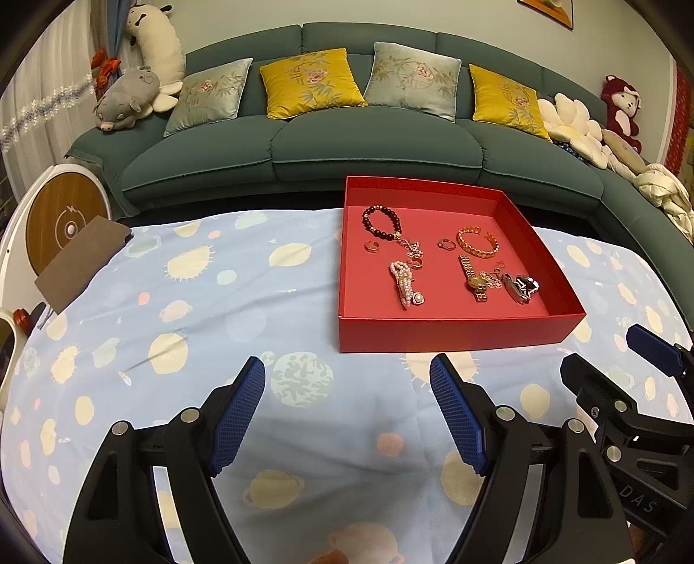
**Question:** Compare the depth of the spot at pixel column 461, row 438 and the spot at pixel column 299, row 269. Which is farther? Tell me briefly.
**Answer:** The spot at pixel column 299, row 269 is further.

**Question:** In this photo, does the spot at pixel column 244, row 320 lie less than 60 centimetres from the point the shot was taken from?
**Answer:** Yes.

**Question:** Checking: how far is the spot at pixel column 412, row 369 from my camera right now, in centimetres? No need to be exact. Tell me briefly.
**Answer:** 21 centimetres.

